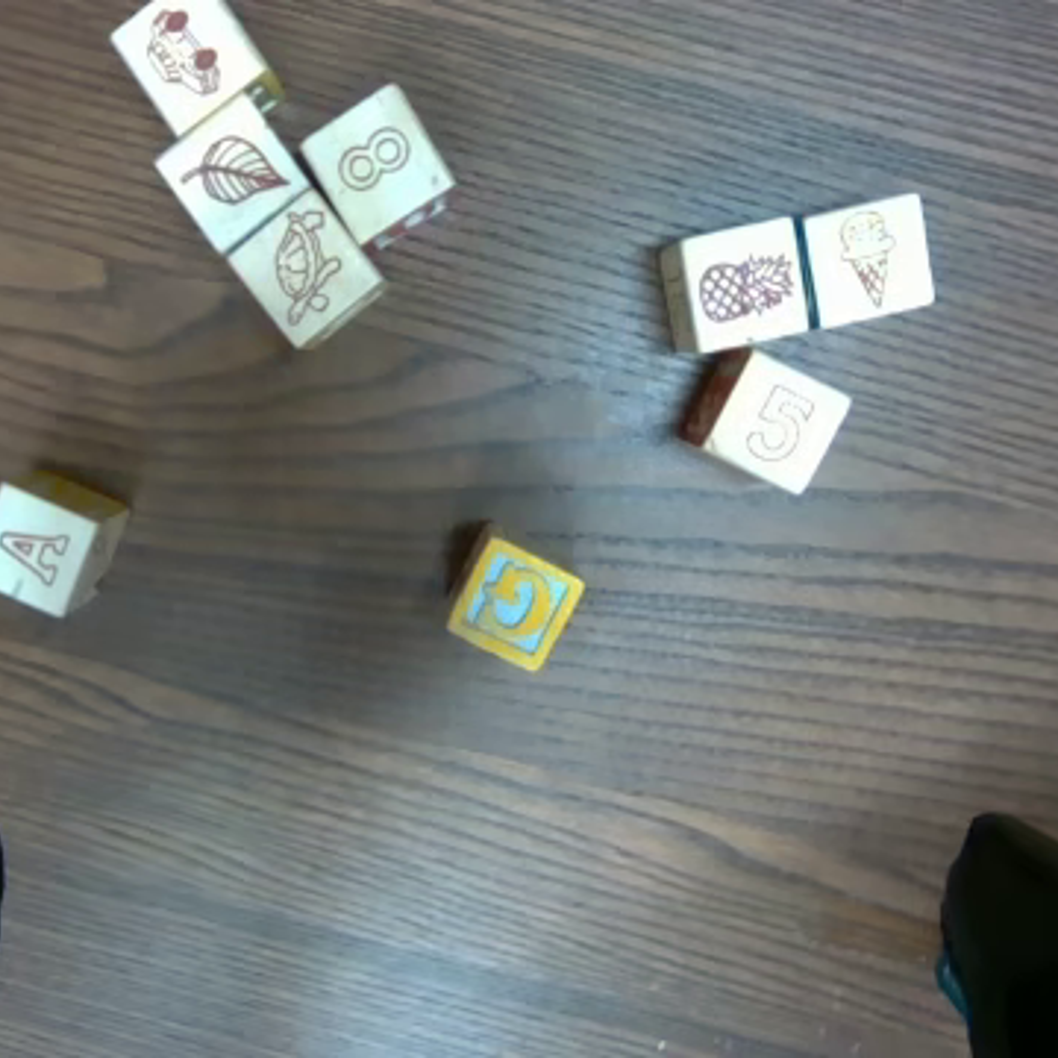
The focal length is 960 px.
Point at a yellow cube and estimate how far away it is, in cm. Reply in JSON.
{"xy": [521, 592], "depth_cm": 26.5}
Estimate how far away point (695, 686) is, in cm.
30.0
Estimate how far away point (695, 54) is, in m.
0.268
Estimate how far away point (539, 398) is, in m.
0.286
